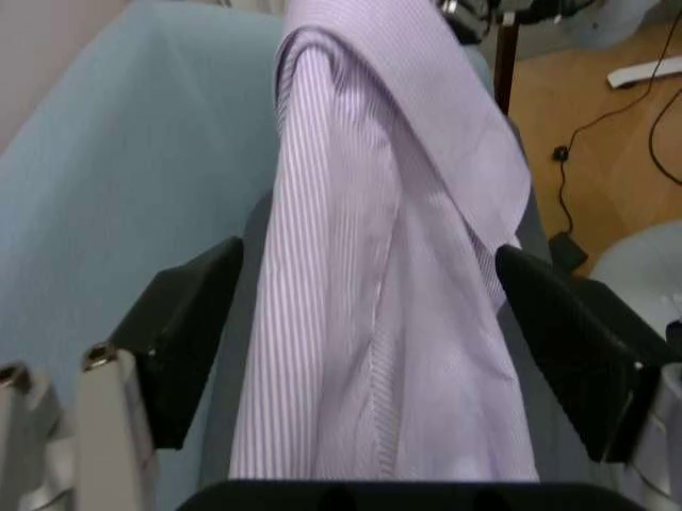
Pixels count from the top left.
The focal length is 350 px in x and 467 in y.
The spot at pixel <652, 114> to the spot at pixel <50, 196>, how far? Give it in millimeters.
1655 millimeters
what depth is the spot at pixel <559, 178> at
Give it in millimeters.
1165 millimeters
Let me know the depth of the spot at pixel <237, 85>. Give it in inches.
26.9 inches
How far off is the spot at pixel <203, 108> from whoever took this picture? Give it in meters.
0.692 meters
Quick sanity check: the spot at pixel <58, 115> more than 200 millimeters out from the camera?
yes
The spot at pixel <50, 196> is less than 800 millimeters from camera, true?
yes
